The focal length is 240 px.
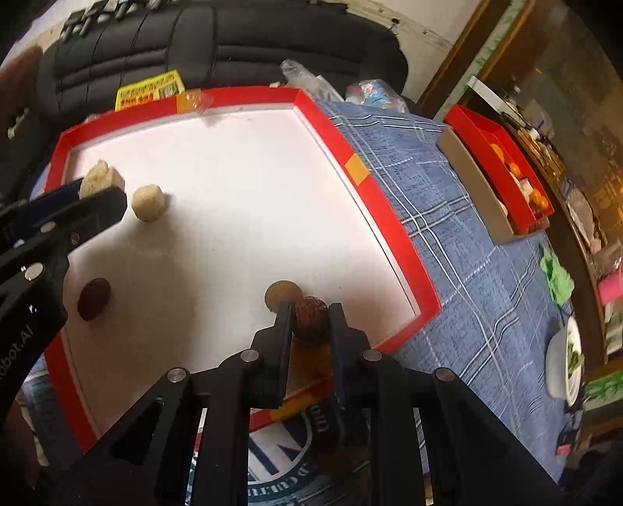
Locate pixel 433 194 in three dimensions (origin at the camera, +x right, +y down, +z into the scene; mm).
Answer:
(150, -72, 253)

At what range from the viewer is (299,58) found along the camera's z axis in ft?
2.410

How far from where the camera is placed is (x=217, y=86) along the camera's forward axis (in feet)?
2.302

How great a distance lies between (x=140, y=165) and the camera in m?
0.153

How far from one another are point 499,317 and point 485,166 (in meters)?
0.224

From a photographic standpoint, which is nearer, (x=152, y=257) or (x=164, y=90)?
(x=152, y=257)

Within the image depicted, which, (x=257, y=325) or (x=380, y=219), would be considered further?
(x=380, y=219)

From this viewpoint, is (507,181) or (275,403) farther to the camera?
(507,181)

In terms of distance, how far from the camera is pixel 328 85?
68.1 centimetres

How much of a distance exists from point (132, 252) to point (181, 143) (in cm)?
10.7

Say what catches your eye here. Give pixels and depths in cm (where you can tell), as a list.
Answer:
- wrinkled dark red date (310, 320): 11.0 cm
- round brown fruit (282, 295): 13.2 cm
- smaller red box (473, 121)

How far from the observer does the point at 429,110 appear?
104.1cm

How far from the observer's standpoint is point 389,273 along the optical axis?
0.604 feet

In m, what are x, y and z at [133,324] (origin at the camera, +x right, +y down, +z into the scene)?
(-0.106, 0.043, 0.112)

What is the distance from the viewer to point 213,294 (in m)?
0.137

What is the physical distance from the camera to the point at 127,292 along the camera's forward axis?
11.7 centimetres

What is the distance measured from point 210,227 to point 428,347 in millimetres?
192

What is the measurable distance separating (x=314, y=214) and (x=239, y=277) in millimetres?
77
